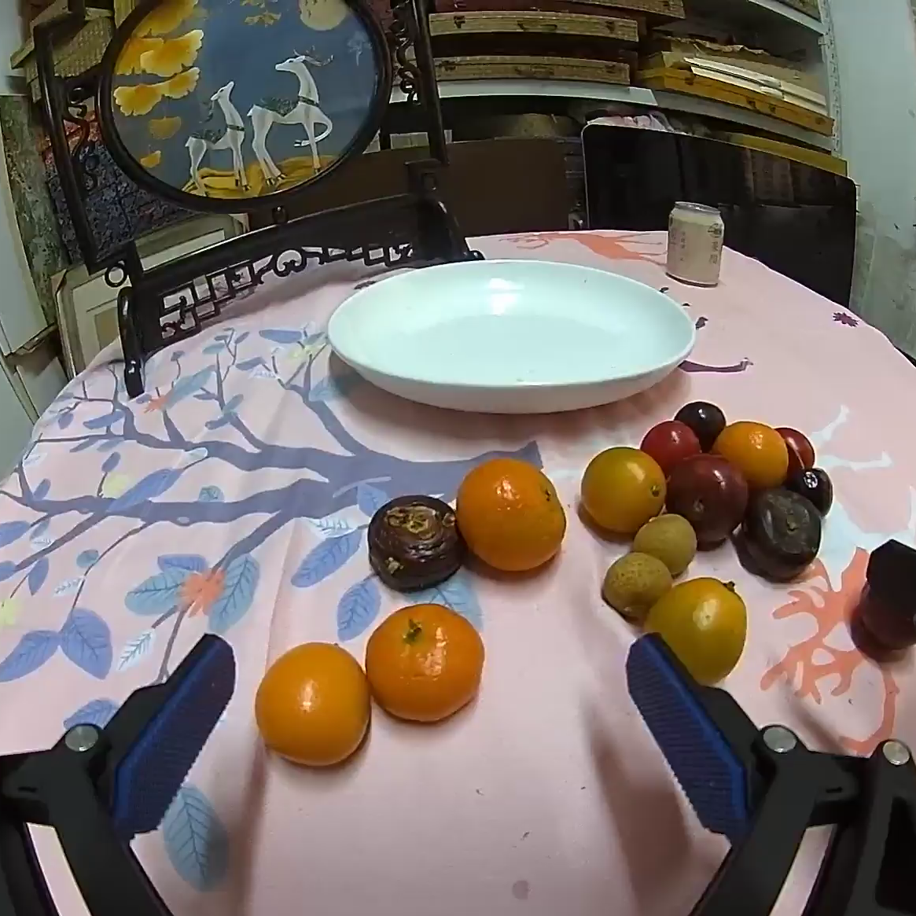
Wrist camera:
<question>How far is the drink can at (697, 229) from the dark fruit at (705, 487) (mm)? Tell me briefly.</question>
<answer>Somewhere around 397 millimeters.</answer>
<question>With the gripper opened to 15 millimeters, will the orange fruit at (426, 654) fit between the fingers? (Y/N)</question>
<answer>N.</answer>
<question>In terms of depth, which comes first from the camera: the dark fruit at (705, 487) or the drink can at (697, 229)? Tell me briefly.</question>
<answer>Going with the dark fruit.</answer>
